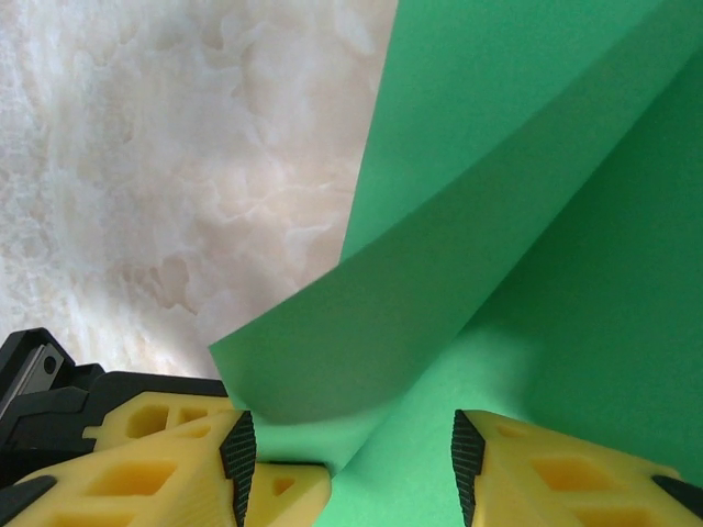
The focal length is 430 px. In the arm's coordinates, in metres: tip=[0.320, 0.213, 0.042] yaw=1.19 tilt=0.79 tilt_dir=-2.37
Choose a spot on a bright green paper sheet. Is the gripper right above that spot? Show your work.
Bright green paper sheet: pixel (506, 99)
Spot straight below the gripper: (388, 411)
Offset right in the image ≈ 0.017 m
Offset up in the image ≈ 0.070 m
Image right, in the arm's axes = (cos(yaw), sin(yaw)) = (cos(1.19), sin(1.19)) = (0.372, 0.928)
Image up, in the arm's axes = (-sin(yaw), cos(yaw)) = (-0.928, 0.372)
Move = offset right × image right + offset up × image up = 0.017 × (0.372, 0.928) + 0.070 × (-0.928, 0.372) = (-0.059, 0.042) m
New position = tip + move = (0.320, 0.213) + (-0.059, 0.042) = (0.261, 0.255) m
Length of the move = √((-0.059)² + 0.042²) = 0.072 m
Lined up (within 0.02 m)? 0.072 ≥ 0.02, so no
